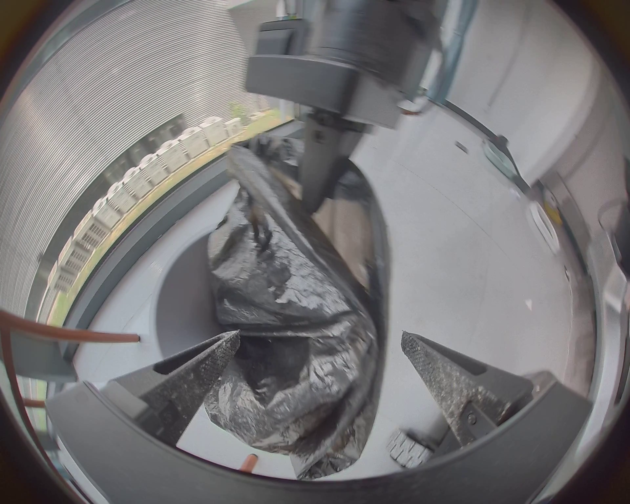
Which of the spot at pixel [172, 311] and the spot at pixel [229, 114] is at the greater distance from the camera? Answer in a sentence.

For the spot at pixel [172, 311] versus the spot at pixel [229, 114], the deeper object is the spot at pixel [229, 114].

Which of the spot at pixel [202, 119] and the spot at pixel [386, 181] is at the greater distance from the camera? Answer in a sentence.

For the spot at pixel [202, 119] versus the spot at pixel [386, 181], the deeper object is the spot at pixel [386, 181].

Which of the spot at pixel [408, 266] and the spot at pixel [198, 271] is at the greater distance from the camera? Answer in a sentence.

For the spot at pixel [408, 266] versus the spot at pixel [198, 271], the deeper object is the spot at pixel [408, 266].

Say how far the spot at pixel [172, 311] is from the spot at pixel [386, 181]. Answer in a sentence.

Taking depth into account, the spot at pixel [172, 311] and the spot at pixel [386, 181] are 712 mm apart.

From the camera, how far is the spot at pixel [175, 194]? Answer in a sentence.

Seen from the camera, the spot at pixel [175, 194] lies at a depth of 435 mm.

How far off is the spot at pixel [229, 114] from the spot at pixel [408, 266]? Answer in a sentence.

The spot at pixel [408, 266] and the spot at pixel [229, 114] sit about 744 mm from each other.

